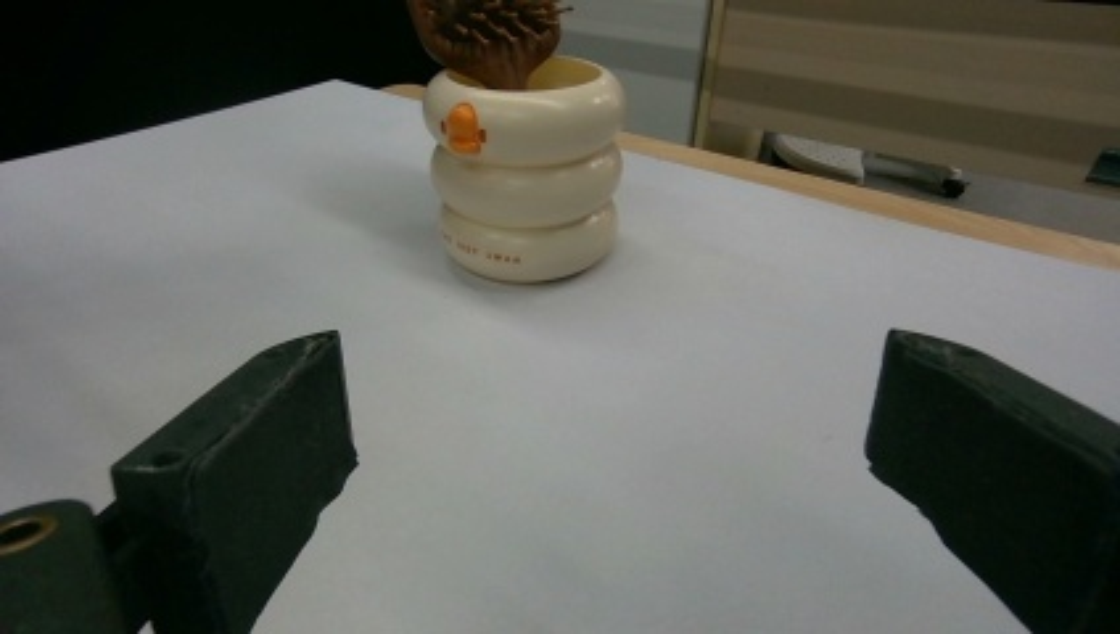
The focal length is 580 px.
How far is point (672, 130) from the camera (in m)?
1.520
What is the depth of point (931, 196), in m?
1.769
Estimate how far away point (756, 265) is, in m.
0.329
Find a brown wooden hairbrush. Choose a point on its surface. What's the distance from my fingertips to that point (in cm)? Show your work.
Where the fingertips would meet: at (604, 350), depth ~ 11.2 cm
Brown wooden hairbrush: at (492, 38), depth ~ 27.9 cm
Ahead = object depth - fingertip depth = 27.9 - 11.2 = 16.7 cm
Right of the fingertips ~ -4.1 cm
Down from the fingertips ~ -14.2 cm
Straight-line distance = sqrt(ahead**2 + right**2 + down**2) = sqrt(16.7**2 + (-4.1)**2 + (-14.2)**2) = 22.3 cm
